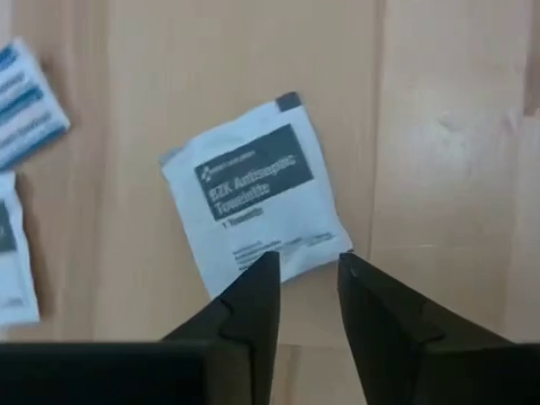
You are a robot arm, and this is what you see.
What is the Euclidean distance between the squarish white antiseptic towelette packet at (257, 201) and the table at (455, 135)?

65 millimeters

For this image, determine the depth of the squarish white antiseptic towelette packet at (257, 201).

120 millimeters

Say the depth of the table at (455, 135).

112 millimeters

